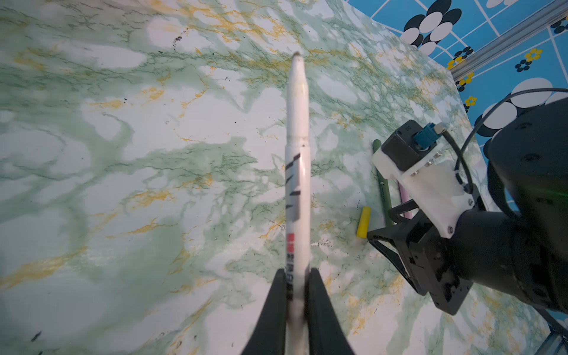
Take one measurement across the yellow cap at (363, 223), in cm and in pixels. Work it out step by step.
Actual span ≈ 3.9 cm
Edge pixels: (361, 237), (367, 206)
Apparent span = √((367 − 361)² + (237 − 206)²) = 32 px
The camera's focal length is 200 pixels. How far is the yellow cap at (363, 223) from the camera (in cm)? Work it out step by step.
Depth = focal length × actual span / apparent span = 200 × 3.9 / 32 = 24.4 cm
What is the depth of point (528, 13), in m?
0.548
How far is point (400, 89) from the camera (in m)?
0.442
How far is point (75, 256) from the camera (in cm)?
13.3
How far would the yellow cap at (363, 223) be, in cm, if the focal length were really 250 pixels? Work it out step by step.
Depth = focal length × actual span / apparent span = 250 × 3.9 / 32 = 30.5 cm
